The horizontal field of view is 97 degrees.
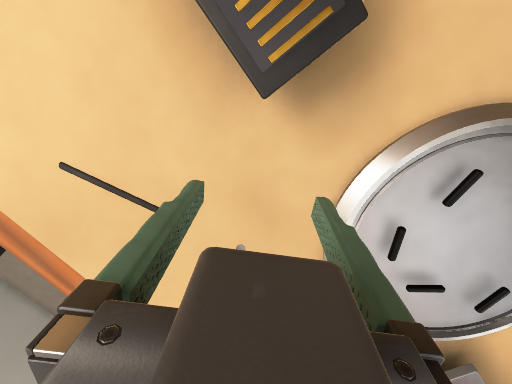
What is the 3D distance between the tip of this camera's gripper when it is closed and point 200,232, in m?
0.093

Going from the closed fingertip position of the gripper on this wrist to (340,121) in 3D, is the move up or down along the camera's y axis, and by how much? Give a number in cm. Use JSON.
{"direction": "up", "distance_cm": 6.3}

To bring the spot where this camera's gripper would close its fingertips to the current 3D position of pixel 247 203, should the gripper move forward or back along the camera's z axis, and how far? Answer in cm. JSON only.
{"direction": "forward", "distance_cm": 4.9}

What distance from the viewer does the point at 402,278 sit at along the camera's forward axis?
233 millimetres

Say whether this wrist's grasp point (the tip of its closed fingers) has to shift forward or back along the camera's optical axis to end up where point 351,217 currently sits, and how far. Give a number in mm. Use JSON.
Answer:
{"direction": "forward", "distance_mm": 35}

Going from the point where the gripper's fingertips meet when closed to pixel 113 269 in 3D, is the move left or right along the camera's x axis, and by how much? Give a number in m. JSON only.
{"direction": "left", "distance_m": 0.052}

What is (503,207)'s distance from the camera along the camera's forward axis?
7.90 inches

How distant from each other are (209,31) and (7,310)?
1.787 metres

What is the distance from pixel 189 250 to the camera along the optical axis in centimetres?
24.0

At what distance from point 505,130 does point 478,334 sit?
223 mm

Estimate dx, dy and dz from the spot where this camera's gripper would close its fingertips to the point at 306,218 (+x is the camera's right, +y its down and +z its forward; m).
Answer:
(0.047, 0.021, 0.052)

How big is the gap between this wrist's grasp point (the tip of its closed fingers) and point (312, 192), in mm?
65

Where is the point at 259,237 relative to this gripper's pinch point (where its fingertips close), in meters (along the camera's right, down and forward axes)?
(0.001, 0.041, 0.062)

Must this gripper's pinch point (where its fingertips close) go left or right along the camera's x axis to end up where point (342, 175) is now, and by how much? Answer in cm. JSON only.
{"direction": "right", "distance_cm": 7.5}

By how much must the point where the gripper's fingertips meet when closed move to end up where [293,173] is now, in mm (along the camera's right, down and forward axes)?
(31, -22, 36)

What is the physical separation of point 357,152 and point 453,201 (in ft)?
0.282

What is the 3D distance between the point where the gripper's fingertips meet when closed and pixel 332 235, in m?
0.062

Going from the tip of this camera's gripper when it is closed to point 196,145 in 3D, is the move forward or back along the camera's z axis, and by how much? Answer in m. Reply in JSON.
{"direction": "forward", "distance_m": 0.030}

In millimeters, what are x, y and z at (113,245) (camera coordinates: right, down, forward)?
(-151, 57, 241)

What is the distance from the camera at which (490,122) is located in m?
0.170
